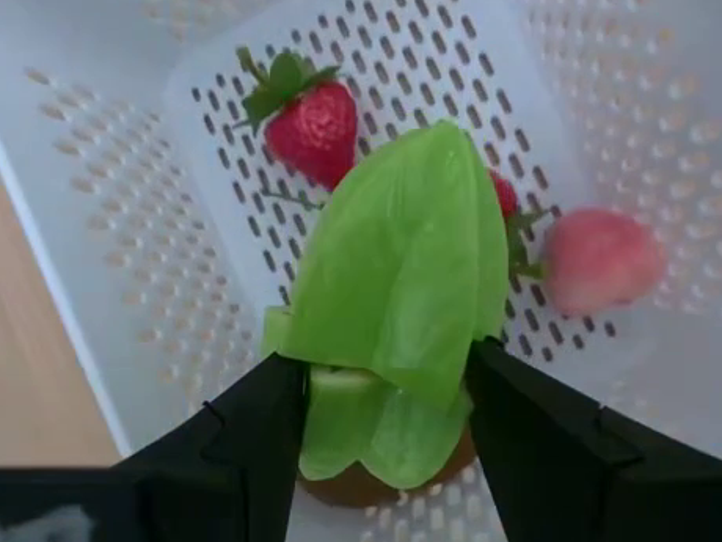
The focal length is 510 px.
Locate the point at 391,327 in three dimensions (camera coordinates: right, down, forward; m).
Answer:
(0.005, 0.010, 0.090)

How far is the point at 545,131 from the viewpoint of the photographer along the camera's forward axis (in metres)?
0.18

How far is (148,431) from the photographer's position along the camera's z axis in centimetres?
11.7

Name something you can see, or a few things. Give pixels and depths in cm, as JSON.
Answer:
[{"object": "green leaf", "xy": [399, 305], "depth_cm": 8.9}, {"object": "strawberry", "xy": [311, 124], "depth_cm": 15.8}]

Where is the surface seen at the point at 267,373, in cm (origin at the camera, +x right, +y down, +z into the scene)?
(-1.6, 1.7, 8.6)

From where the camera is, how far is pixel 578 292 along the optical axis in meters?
0.16

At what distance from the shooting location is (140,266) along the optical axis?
0.466 feet

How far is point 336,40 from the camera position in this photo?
7.24 inches

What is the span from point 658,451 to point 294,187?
0.15m

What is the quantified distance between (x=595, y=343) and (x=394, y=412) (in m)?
0.11

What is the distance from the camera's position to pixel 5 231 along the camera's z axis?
21.6 cm

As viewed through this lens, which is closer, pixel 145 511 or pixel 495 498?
pixel 145 511

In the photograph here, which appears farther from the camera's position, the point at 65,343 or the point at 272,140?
the point at 65,343

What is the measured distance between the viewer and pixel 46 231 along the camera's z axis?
0.374 feet

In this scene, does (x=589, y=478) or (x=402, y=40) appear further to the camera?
(x=402, y=40)

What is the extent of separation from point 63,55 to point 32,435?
16.5 cm

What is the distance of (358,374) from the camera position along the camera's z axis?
0.09m

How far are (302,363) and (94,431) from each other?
0.544 ft
